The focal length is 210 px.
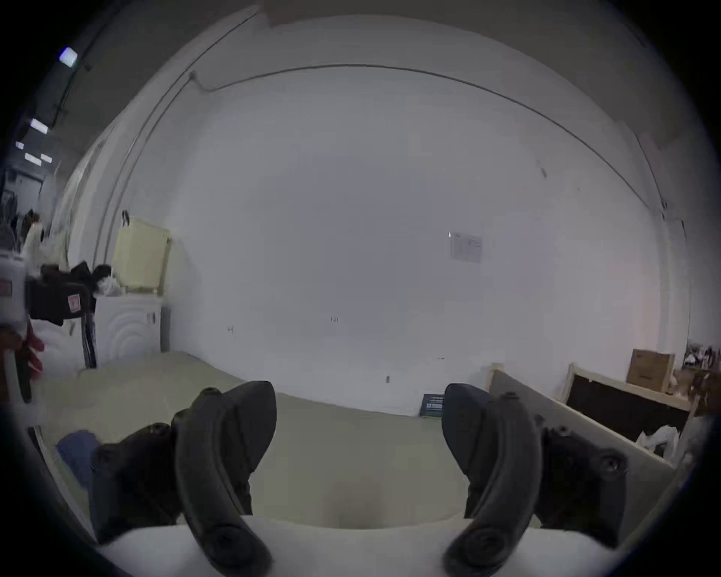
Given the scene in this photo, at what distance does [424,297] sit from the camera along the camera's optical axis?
1.097 metres

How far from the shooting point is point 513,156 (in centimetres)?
109.8

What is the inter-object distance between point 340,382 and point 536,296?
1.303m

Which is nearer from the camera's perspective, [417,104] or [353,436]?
[353,436]

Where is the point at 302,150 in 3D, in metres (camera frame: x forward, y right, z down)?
(1.210, -0.388, -0.933)

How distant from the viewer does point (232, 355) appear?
1131 millimetres

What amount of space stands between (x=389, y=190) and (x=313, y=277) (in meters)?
0.657

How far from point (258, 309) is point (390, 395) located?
0.888 meters

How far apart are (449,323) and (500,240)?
1.972ft

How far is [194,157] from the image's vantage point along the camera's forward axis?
1.285 metres

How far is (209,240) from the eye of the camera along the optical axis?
1.201 meters

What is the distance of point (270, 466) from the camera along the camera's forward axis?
19.05 inches

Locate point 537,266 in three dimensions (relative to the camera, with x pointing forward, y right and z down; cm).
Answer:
(105.8, 113.2, -14.7)

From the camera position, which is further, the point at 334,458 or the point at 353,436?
the point at 353,436

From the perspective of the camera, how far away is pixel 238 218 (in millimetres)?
1196

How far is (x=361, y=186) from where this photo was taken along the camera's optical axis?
1157 millimetres

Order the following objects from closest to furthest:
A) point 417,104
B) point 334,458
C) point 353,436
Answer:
point 334,458
point 353,436
point 417,104

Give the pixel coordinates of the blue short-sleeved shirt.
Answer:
(75, 447)

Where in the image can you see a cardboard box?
[650,369]
